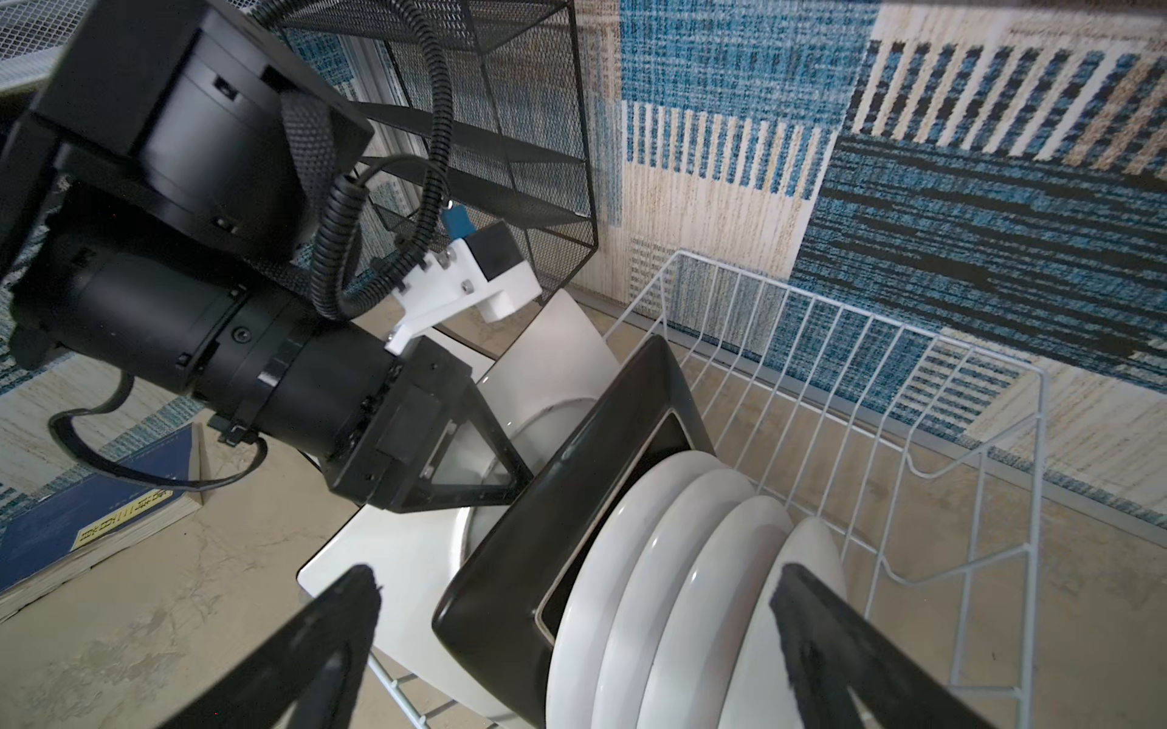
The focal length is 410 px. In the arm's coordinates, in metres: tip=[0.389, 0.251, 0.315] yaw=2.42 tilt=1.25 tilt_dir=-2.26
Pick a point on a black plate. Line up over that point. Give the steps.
Black plate: at (504, 601)
Where the gripper would land: (598, 693)
Error right in the image ≈ -0.041 m
Error up in the image ≈ 0.029 m
Image right, in the arm's axes = (cos(yaw), sin(yaw)) = (cos(2.42), sin(2.42)) = (-0.751, 0.661)
Image up, in the arm's axes = (-sin(yaw), cos(yaw)) = (-0.661, -0.751)
Move = error right · image right + error up · image up = -0.041 · (-0.751, 0.661) + 0.029 · (-0.661, -0.751) = (0.012, -0.049) m
New position = tip + move = (0.389, 0.251) + (0.012, -0.049) = (0.401, 0.202) m
Length of the move = √(0.012² + (-0.049)²) = 0.050 m
Lined up before the move (within 0.02 m)? 0.050 ≥ 0.02, so no
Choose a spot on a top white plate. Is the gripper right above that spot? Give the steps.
Top white plate: at (760, 700)
Where the gripper would land: (598, 693)
Error right in the image ≈ 0.068 m
Error up in the image ≈ -0.005 m
Image right, in the arm's axes = (cos(yaw), sin(yaw)) = (cos(2.42), sin(2.42)) = (-0.751, 0.661)
Image up, in the arm's axes = (-sin(yaw), cos(yaw)) = (-0.661, -0.751)
Move = error right · image right + error up · image up = 0.068 · (-0.751, 0.661) + (-0.005) · (-0.661, -0.751) = (-0.048, 0.049) m
New position = tip + move = (0.389, 0.251) + (-0.048, 0.049) = (0.341, 0.300) m
Length of the move = √((-0.048)² + 0.049²) = 0.069 m
Lined up (within 0.02 m)? 0.069 ≥ 0.02, so no
